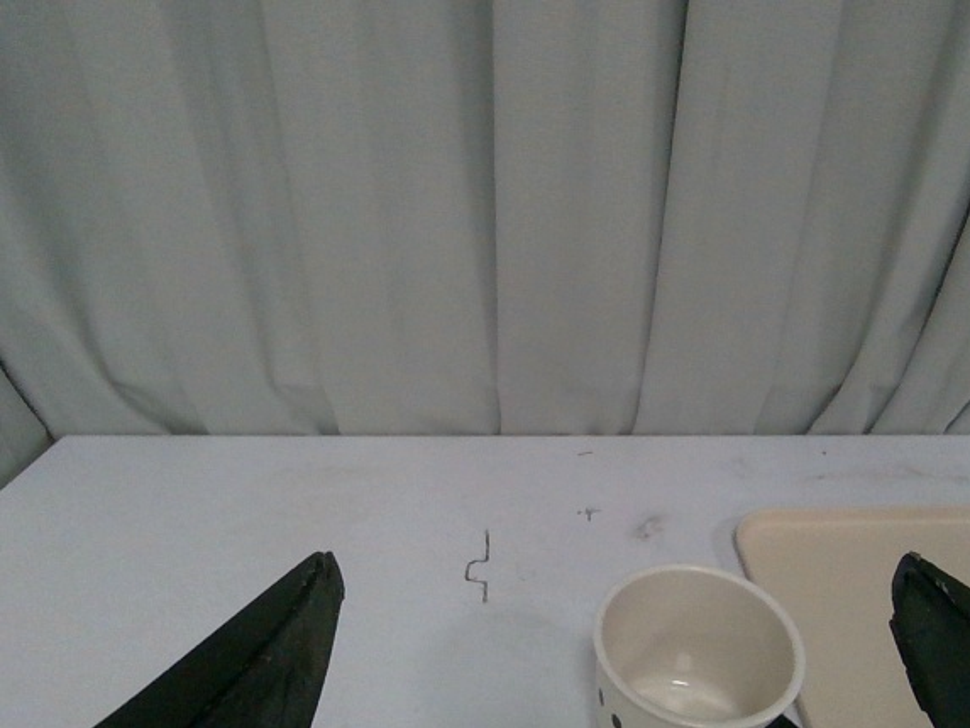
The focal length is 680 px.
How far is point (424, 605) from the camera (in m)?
0.434
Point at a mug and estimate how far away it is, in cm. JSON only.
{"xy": [698, 650], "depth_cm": 37.6}
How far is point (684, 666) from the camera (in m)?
0.386
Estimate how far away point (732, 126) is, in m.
0.442
